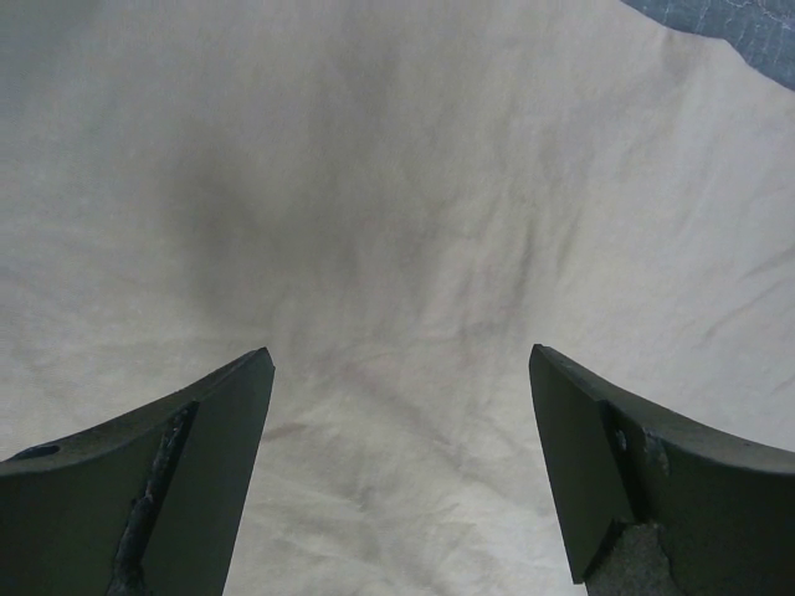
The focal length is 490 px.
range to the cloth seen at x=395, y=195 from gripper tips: 7 centimetres
